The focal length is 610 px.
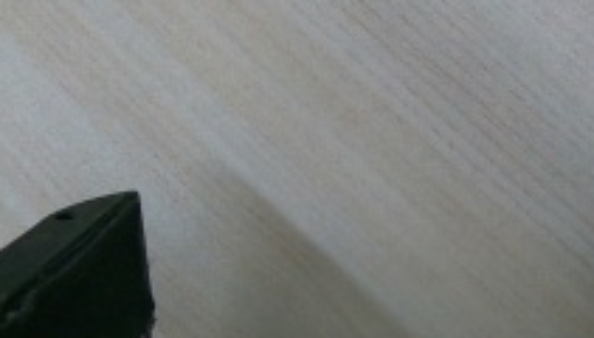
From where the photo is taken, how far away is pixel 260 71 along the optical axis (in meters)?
0.122

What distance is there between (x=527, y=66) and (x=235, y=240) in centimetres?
6.5

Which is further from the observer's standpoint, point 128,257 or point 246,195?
point 246,195

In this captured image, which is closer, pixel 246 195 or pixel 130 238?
pixel 130 238

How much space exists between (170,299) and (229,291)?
1.1cm

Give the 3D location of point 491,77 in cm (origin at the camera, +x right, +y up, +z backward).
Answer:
(3.7, 1.7, -11.3)

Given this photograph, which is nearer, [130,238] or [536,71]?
[130,238]

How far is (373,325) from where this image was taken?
113mm

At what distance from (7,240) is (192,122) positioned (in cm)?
4.3

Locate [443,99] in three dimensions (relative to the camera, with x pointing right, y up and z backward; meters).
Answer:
(0.028, 0.013, -0.114)

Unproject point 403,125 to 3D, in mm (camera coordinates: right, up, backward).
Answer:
(21, 8, -115)

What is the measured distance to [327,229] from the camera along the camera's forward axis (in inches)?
4.57

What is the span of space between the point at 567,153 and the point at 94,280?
83 millimetres

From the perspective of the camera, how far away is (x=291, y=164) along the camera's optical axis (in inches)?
4.67

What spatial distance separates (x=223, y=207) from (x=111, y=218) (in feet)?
0.127

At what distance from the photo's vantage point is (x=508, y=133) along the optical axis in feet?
0.365

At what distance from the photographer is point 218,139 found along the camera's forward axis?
0.399 feet

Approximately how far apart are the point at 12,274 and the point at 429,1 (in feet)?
0.280

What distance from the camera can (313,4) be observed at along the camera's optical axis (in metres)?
0.121

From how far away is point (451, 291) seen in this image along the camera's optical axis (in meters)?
0.110

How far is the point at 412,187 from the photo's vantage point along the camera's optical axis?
11.4 cm
